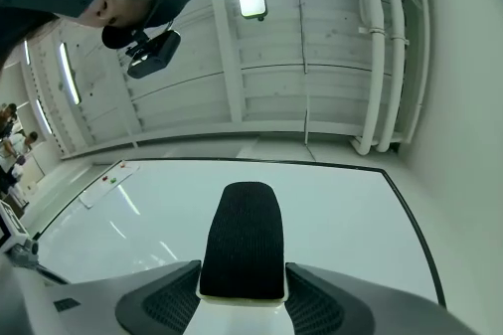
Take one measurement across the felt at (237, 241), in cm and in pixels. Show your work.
Physical size ≈ 5.5 cm
Edges: (207, 241), (283, 241)
Apparent size = 283 − 207 = 76 px
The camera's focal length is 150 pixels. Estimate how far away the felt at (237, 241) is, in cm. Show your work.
Distance from the camera = focal length × physical size ÷ apparent size = 150 × 5.5 ÷ 76 = 10.9 cm
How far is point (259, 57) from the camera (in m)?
1.145
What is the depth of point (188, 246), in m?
0.272
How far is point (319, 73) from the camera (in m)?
1.090
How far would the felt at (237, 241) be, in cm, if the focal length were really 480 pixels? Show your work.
Distance from the camera = focal length × physical size ÷ apparent size = 480 × 5.5 ÷ 76 = 34.7 cm
